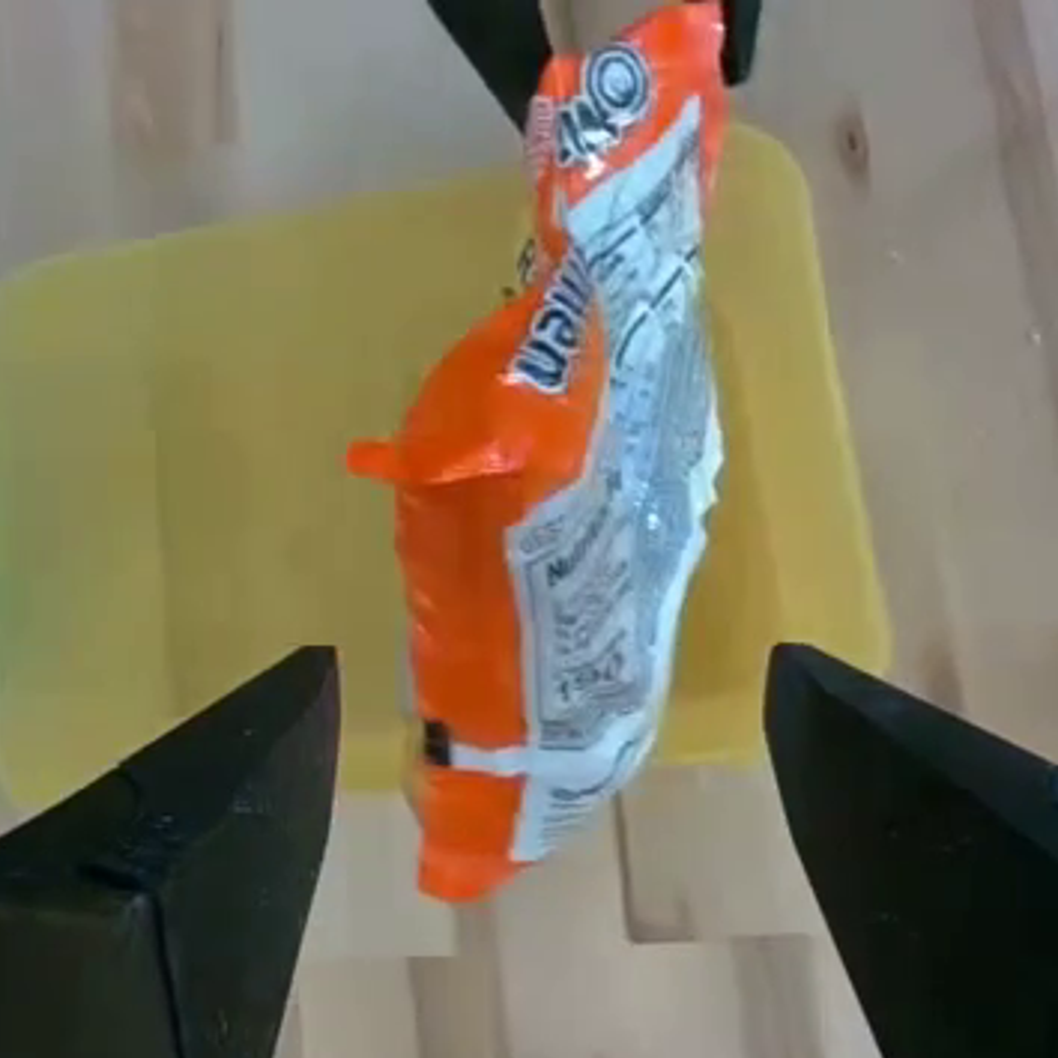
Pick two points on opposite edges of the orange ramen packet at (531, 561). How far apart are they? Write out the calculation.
Actual span ≈ 11.6 cm
Edges: (526, 863), (539, 86)
Span in the image = √((539 - 526)² + (863 - 86)²) = 777 px
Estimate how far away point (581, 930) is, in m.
0.244
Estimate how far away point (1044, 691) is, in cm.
23.2
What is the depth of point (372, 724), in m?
0.261
